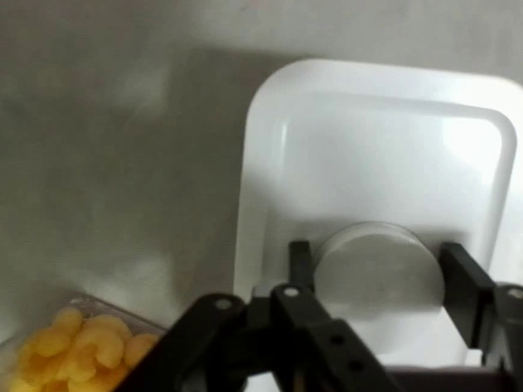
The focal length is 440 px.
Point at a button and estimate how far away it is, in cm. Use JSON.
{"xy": [380, 274], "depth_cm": 16.0}
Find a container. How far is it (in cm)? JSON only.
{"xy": [74, 363], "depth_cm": 24.7}
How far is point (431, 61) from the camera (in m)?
0.264
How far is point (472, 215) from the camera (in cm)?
16.9
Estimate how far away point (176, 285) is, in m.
0.290
